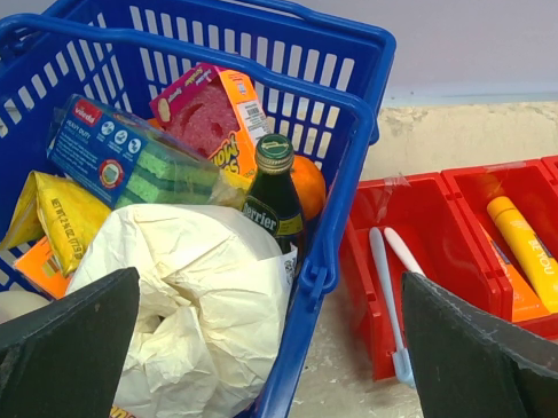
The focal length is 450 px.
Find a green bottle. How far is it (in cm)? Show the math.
Position in the image: (270, 207)
Edge pixels: (244, 203), (297, 196)
Size in the image = √((297 − 244)² + (203 − 196)²) = 53 px
Physical size ≈ 4.3 cm
Distance from the camera = focal length × physical size / size in the image = 450 × 4.3 / 53 = 36.5 cm
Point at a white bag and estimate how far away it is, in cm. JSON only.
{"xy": [214, 273], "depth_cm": 21.8}
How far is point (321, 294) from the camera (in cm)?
23.9
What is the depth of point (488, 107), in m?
0.651
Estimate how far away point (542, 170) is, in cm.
47.3
